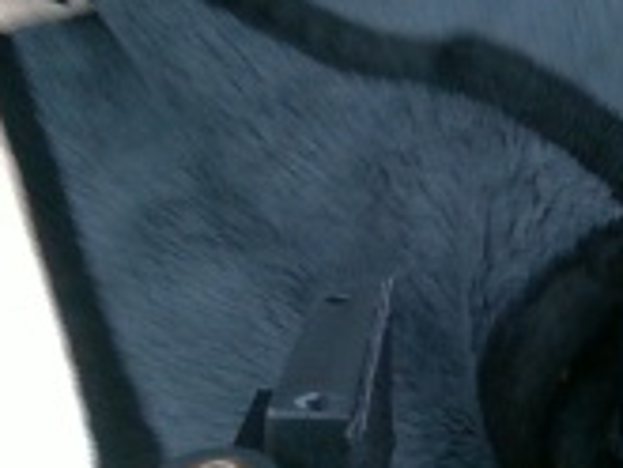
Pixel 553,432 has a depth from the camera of 0.094 m.
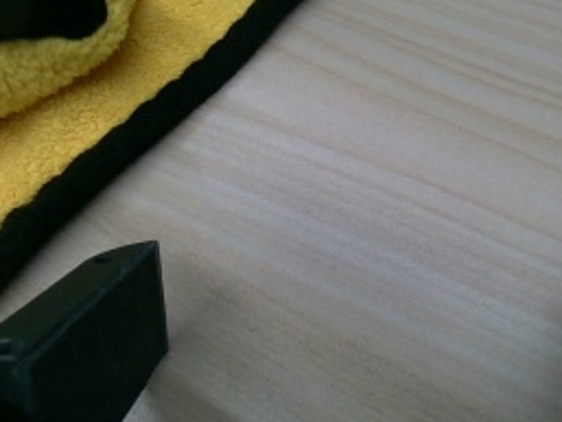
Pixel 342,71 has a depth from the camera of 0.134 m.
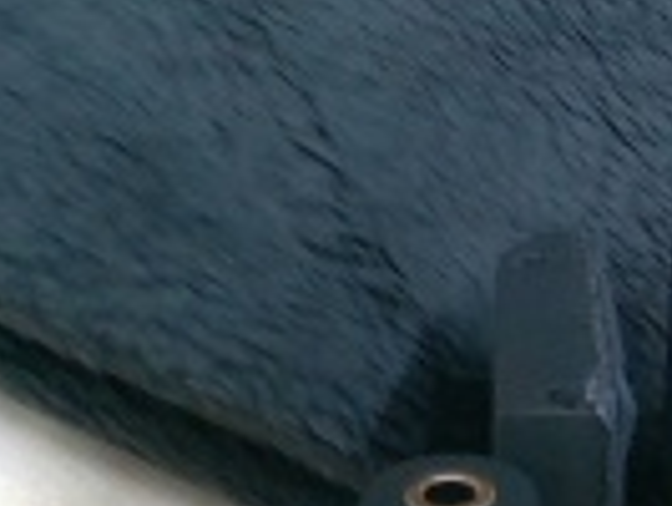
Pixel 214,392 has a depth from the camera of 0.115 m.
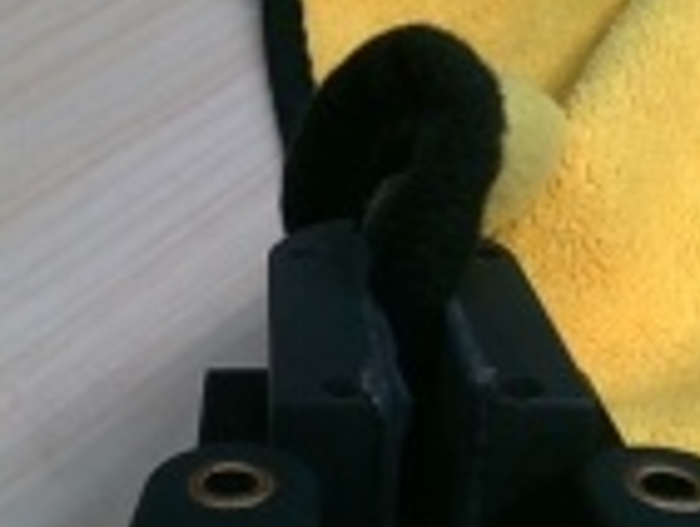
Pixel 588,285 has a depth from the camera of 0.222 m.
